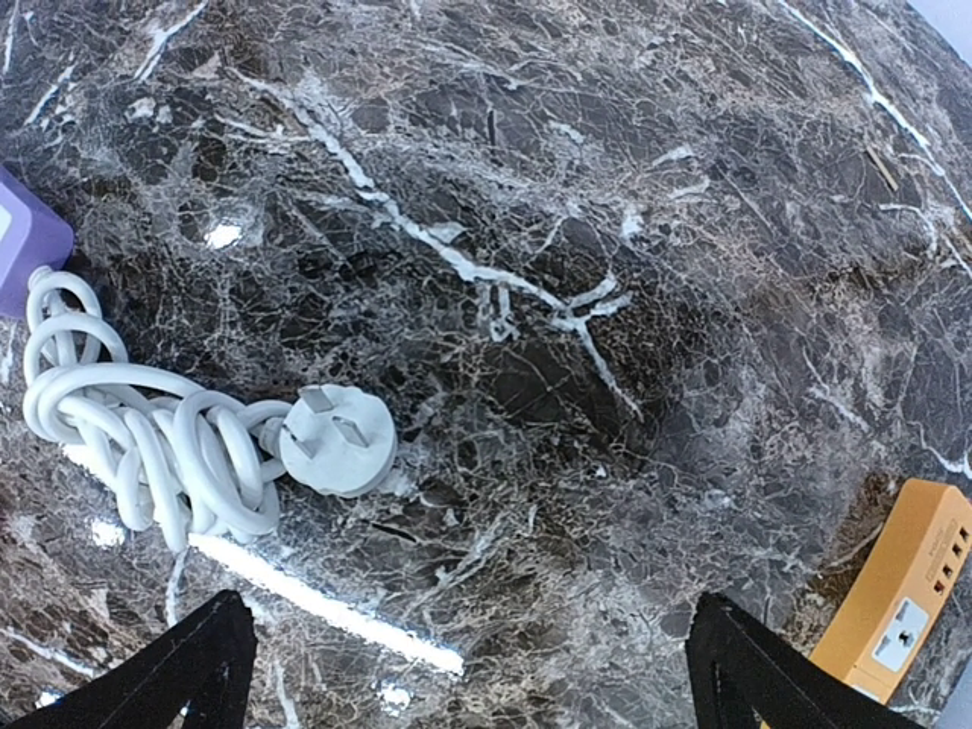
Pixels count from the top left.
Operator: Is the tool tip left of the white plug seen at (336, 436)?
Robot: No.
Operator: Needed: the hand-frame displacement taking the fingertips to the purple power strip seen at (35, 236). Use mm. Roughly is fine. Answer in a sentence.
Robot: Reaching the purple power strip seen at (35, 236) means the fingers travel 176 millimetres to the left, 68 millimetres up and 99 millimetres forward.
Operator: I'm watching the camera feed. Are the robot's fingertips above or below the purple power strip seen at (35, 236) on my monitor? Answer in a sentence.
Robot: The robot's fingertips appear below the purple power strip seen at (35, 236) in the picture.
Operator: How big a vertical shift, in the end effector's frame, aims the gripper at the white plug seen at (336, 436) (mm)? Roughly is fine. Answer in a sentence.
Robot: In the eye-in-hand camera, the up/down gap between the gripper's aim and the white plug seen at (336, 436) is 8 millimetres up.
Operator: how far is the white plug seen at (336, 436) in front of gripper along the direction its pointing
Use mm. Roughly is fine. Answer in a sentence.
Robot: The remaining forward travel before the fingers are even with the white plug seen at (336, 436) is 57 millimetres.
